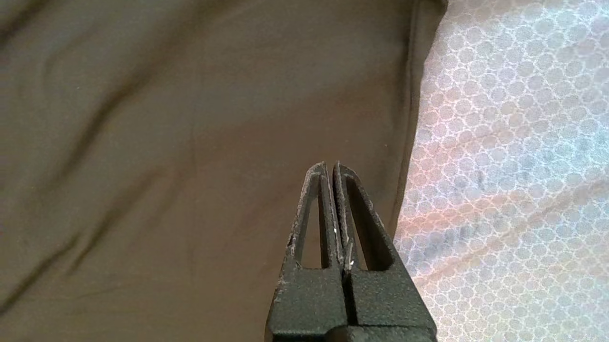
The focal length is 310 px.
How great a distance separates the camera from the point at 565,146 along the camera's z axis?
150 mm

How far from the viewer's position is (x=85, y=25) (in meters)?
0.149

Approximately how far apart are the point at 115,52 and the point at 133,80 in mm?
15

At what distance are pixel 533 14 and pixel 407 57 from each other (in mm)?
56

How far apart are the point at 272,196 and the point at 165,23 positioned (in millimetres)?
98

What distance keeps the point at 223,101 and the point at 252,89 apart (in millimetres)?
15

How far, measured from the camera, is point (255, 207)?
0.529ft

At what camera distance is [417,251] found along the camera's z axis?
6.96 inches

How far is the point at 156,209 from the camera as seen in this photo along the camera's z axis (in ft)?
0.551

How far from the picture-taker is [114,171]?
0.162 metres

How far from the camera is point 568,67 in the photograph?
0.139 metres

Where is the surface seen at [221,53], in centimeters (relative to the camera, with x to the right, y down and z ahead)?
(-4.0, -5.6, 14.5)

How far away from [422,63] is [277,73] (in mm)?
69

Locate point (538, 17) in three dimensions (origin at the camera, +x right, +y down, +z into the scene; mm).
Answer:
(103, -68, 134)

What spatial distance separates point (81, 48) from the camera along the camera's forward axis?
0.151 meters

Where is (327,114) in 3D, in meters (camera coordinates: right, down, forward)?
(0.011, -0.028, 0.152)

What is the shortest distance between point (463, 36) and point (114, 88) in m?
0.169

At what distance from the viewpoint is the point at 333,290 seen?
7.2 cm
